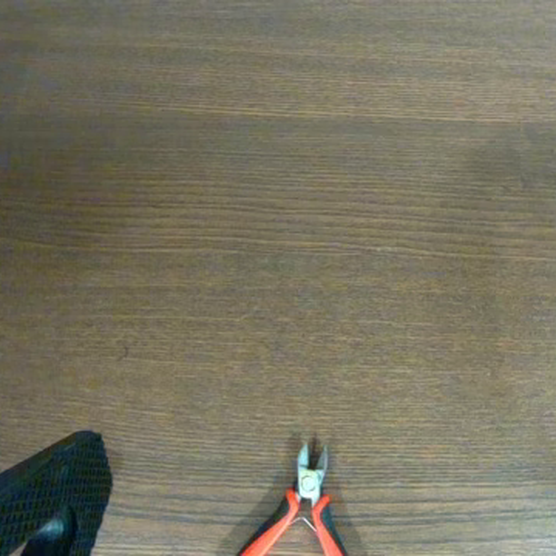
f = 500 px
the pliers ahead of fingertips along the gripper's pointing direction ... 5.1 inches.
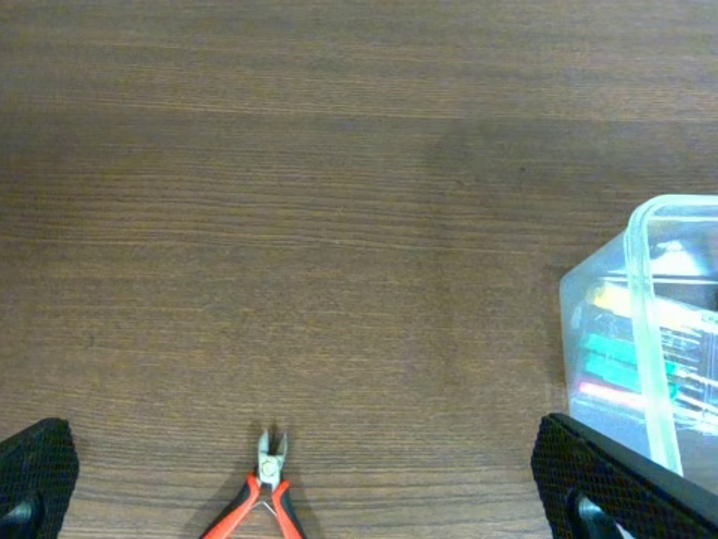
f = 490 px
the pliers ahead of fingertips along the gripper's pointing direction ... 5.1 inches.
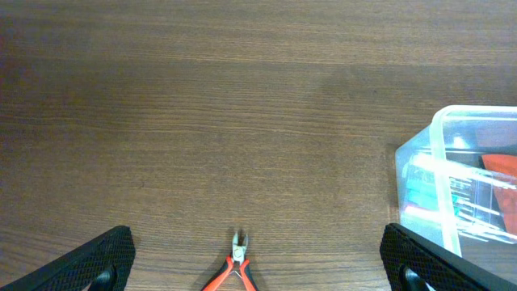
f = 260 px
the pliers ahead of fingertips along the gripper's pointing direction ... 5.0 inches.
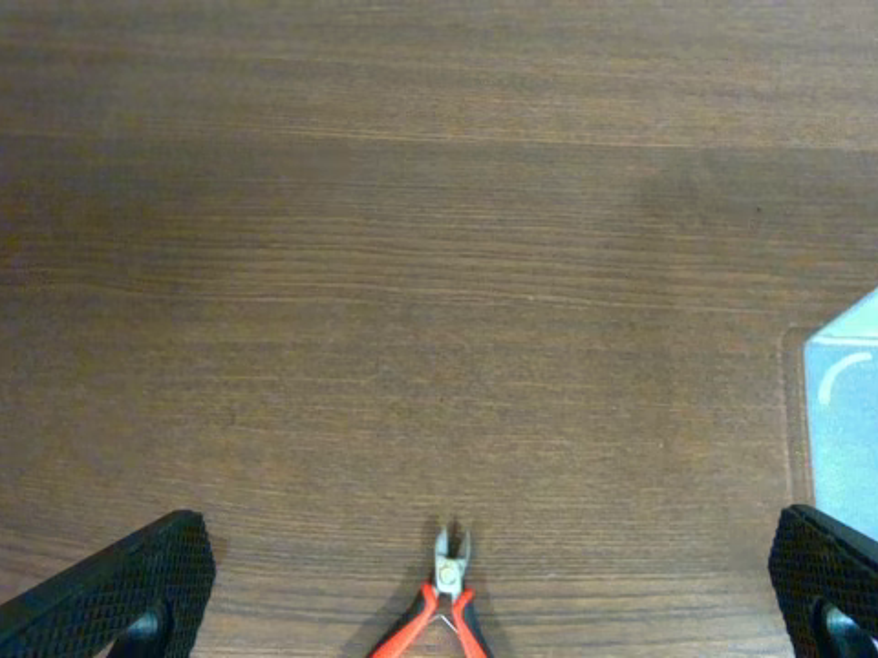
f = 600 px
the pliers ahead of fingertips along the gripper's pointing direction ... 5.0 inches.
